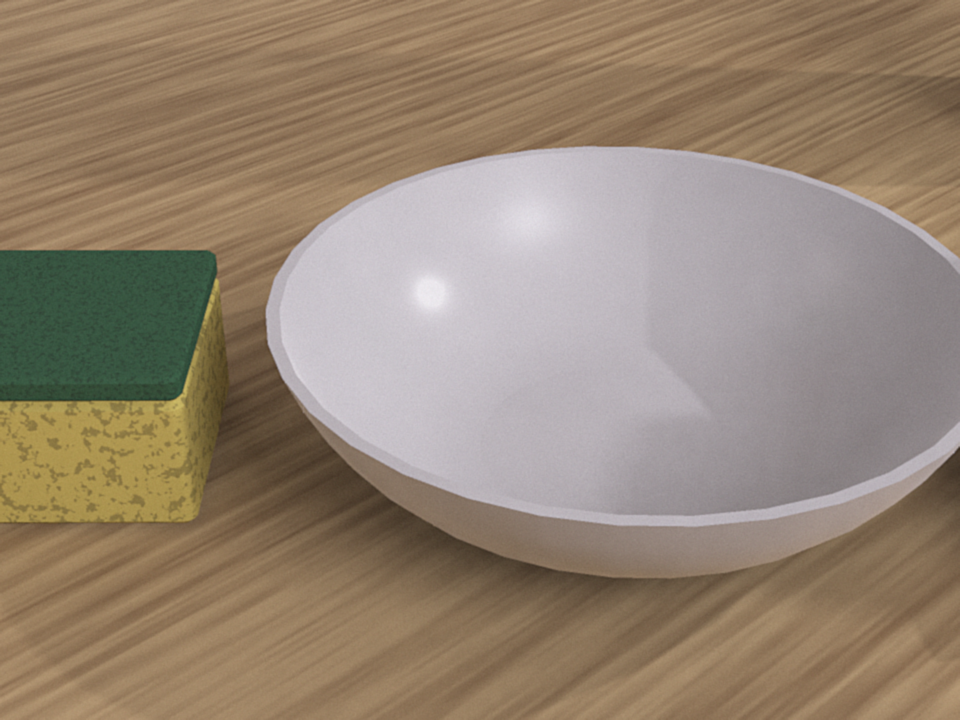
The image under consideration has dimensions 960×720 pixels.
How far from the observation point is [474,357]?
384 millimetres

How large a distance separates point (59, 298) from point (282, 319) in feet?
0.179

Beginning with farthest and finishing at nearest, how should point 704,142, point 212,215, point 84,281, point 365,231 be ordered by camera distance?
point 704,142 → point 212,215 → point 365,231 → point 84,281

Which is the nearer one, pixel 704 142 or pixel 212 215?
pixel 212 215

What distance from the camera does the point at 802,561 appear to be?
1.078 feet

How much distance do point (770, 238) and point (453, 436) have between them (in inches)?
3.97

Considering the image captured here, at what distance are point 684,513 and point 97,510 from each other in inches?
5.13

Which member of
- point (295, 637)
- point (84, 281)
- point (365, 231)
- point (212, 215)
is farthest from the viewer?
point (212, 215)

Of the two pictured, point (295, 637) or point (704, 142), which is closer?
point (295, 637)

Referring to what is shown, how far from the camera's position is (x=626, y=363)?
0.388 metres

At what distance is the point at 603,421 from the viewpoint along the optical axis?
0.366 m

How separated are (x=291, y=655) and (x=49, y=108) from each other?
0.979 feet

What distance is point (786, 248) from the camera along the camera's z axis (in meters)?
0.389

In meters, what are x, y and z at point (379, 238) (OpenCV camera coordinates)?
(-0.025, -0.030, 0.379)

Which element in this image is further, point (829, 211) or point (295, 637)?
point (829, 211)

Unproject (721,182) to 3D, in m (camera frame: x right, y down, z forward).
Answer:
(0.063, -0.047, 0.397)

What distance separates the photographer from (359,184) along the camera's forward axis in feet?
1.590

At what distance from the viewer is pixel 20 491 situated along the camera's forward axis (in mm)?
332

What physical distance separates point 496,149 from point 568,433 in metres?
0.171

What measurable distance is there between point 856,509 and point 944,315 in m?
0.084

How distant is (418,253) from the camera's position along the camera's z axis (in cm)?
38.6

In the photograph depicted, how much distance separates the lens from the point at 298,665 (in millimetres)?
302

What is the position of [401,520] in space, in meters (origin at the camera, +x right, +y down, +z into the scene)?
(-0.018, 0.036, 0.340)
